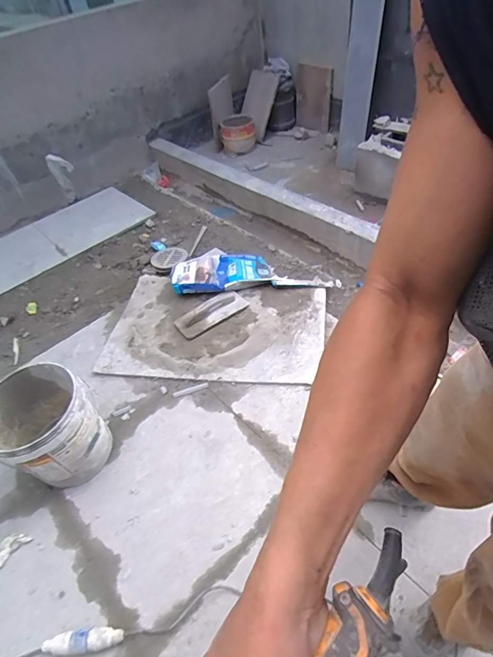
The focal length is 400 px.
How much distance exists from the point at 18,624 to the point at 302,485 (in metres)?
1.157

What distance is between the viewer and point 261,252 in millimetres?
2042

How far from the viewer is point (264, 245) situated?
212.1 centimetres

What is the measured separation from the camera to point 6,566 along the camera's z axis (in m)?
1.097

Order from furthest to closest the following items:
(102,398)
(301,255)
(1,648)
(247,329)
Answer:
1. (301,255)
2. (247,329)
3. (102,398)
4. (1,648)

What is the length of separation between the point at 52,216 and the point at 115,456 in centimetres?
171.9

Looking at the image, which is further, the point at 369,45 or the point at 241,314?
the point at 369,45

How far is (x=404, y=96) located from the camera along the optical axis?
2245 mm

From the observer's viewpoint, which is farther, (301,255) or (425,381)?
(301,255)

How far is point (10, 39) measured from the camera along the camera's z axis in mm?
2011

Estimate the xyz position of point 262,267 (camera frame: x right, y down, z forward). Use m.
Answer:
(0.074, -0.289, 1.872)

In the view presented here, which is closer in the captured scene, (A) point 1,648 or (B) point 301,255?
(A) point 1,648

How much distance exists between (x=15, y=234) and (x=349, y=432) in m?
2.569

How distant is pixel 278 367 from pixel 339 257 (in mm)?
1011

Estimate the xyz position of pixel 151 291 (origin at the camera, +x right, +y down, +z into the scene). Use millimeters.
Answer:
(-439, -173, 1838)

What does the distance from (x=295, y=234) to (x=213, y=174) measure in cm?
70.2

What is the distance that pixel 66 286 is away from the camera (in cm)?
200.4

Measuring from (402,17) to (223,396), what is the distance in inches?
91.00

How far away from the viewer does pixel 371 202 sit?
2516mm

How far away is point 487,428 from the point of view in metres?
0.521

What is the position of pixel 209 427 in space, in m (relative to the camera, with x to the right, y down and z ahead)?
(-0.127, 0.338, 1.348)

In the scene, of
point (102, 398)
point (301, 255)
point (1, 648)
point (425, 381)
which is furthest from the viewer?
point (301, 255)

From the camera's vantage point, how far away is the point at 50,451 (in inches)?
41.55
